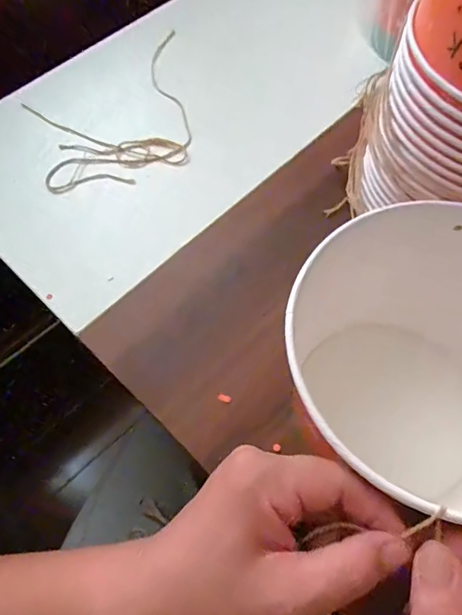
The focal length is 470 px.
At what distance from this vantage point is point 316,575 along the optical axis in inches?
7.15

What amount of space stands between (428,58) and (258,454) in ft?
0.831

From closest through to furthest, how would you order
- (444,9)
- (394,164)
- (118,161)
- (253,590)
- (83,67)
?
(253,590) → (444,9) → (394,164) → (118,161) → (83,67)

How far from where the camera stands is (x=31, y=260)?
0.406m

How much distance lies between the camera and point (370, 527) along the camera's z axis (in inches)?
7.85

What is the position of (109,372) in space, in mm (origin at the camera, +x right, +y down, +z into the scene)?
(-93, 50, 359)

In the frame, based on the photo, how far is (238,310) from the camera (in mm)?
373

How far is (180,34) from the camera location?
558mm

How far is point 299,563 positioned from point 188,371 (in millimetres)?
194

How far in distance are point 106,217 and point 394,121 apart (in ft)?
0.838

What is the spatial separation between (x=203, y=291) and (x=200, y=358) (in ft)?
0.184

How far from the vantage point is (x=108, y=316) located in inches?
15.12

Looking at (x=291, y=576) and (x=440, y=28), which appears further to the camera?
(x=440, y=28)

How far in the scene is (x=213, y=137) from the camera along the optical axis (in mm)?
474

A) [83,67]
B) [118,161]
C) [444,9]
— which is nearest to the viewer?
[444,9]

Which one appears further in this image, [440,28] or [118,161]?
[118,161]

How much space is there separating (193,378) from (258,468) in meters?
0.167

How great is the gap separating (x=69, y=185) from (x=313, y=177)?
0.234m

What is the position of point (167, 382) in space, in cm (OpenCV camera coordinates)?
(-4.9, 5.7, 35.6)

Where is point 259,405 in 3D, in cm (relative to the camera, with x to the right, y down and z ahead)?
(2.1, 7.3, 34.7)

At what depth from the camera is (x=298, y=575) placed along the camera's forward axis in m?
0.181

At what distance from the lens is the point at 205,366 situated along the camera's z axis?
36.1cm

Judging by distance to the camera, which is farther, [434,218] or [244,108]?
[244,108]
